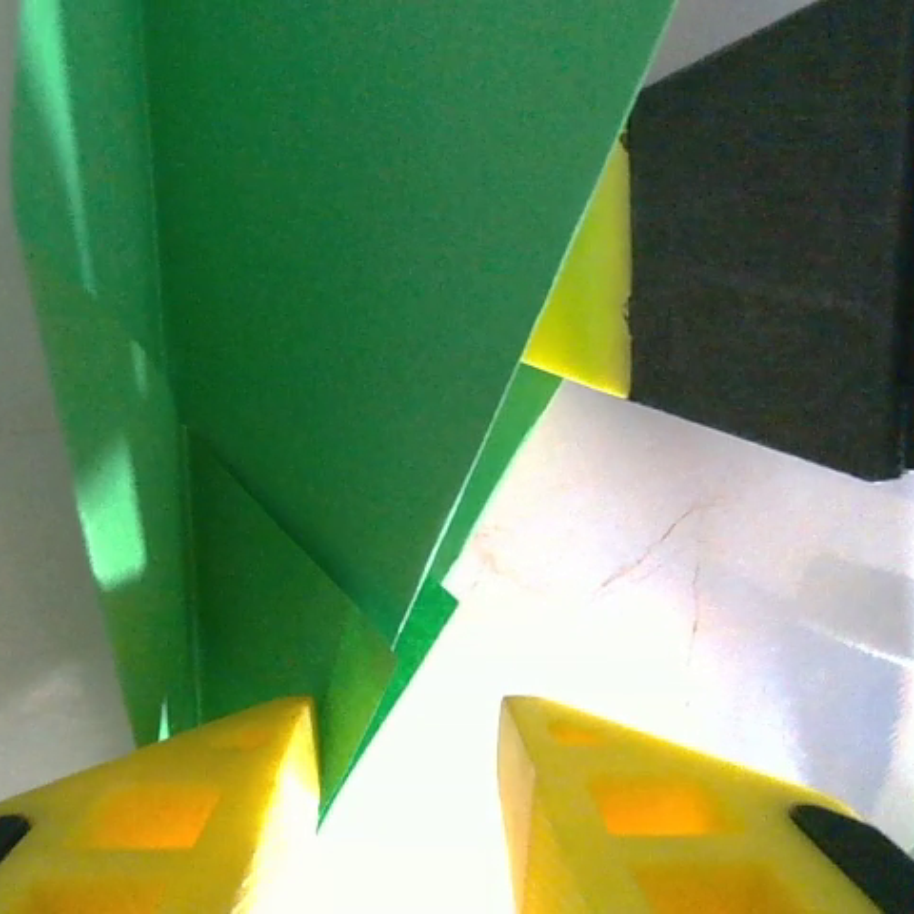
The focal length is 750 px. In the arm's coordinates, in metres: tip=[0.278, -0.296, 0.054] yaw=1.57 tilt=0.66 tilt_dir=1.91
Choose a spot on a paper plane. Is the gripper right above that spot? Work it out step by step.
Paper plane: pixel (337, 286)
Going straight down, the gripper lands at: (275, 627)
Offset right in the image ≈ -0.006 m (measured in the arm's xy plane; from this camera angle, the point appears right of the landing spot)
Offset up in the image ≈ 0.054 m
Image right, in the arm's axes = (cos(yaw), sin(yaw)) = (cos(1.57), sin(1.57)) = (0.001, 1.000)
Image up, in the arm's axes = (-sin(yaw), cos(yaw)) = (-1.000, 0.001)
Move = offset right · image right + offset up · image up = -0.006 · (0.001, 1.000) + 0.054 · (-1.000, 0.001) = (-0.054, -0.006) m
Goal = tip + move = (0.278, -0.296) + (-0.054, -0.006) = (0.224, -0.302) m
Distance to move = √((-0.054)² + (-0.006)²) = 0.054 m
Lined up (within 0.02 m)? 0.054 ≥ 0.02, so no
